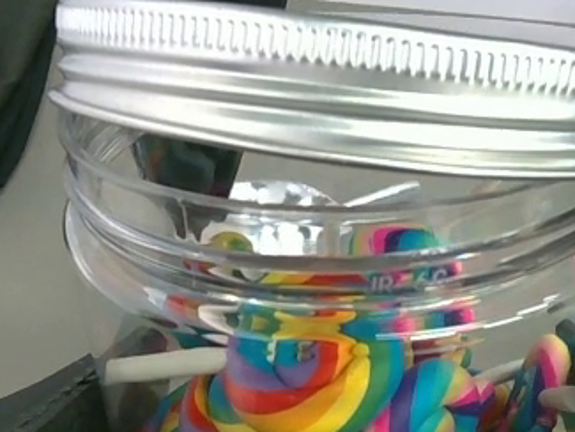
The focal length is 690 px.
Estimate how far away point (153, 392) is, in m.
0.095
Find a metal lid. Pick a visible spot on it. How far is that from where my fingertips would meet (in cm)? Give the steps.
Where the fingertips would meet: at (360, 345), depth: about 14.9 cm
Metal lid: at (301, 85), depth: about 6.2 cm
Ahead = object depth - fingertip depth = 6.2 - 14.9 = -8.7 cm
Right of the fingertips: about -0.6 cm
Down from the fingertips: about -3.4 cm
Straight-line distance = sqrt(ahead^2 + right^2 + down^2) = sqrt((-8.7)^2 + (-0.6)^2 + (-3.4)^2) = 9.4 cm
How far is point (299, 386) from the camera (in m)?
0.086
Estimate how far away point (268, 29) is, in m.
0.061
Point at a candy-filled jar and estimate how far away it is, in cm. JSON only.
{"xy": [352, 356], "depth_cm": 8.5}
